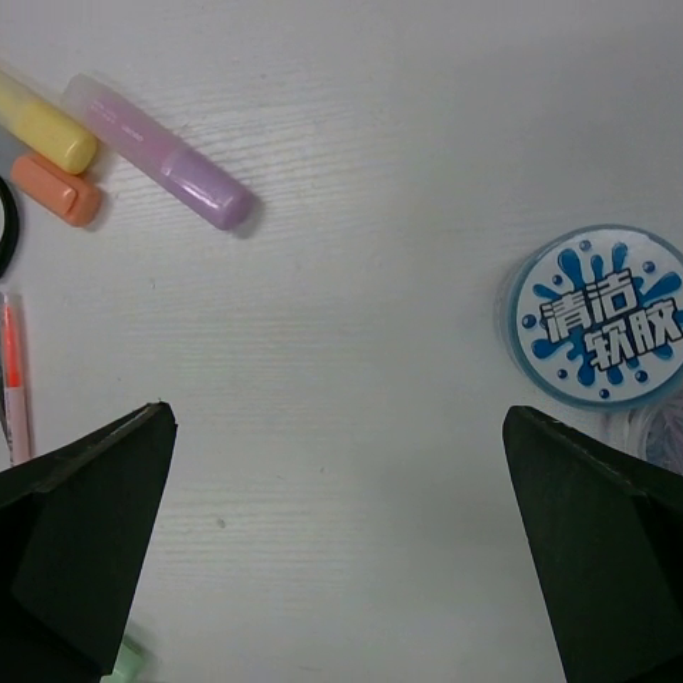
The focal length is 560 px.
<question>If you trim the photo inward from its right edge, which gets cut off first, the yellow highlighter at (x=3, y=98) or the blue printed lid?</question>
<answer>The blue printed lid</answer>
<question>If the gripper's shell got scuffed by the blue printed lid, which side, right or left in the camera's view, would the scuff most likely be on?</question>
<answer>Right</answer>
<question>In the camera image, if the gripper moves a little to the left, is it moving toward or away from the orange highlighter at (x=73, y=198)?</question>
<answer>Toward</answer>
<question>Would it be false to say the pink highlighter at (x=179, y=170) is to the left of the orange highlighter at (x=73, y=198) from the camera's view?</question>
<answer>Yes</answer>
<question>Suppose a haze effect is added that grows stronger toward the bottom of the picture; which of the orange highlighter at (x=73, y=198) or the blue printed lid looks hazier?</question>
<answer>The blue printed lid</answer>
<question>From the camera's view, which way, left or right, would the gripper need to slide to meet the pink highlighter at (x=179, y=170)?</question>
<answer>Left</answer>
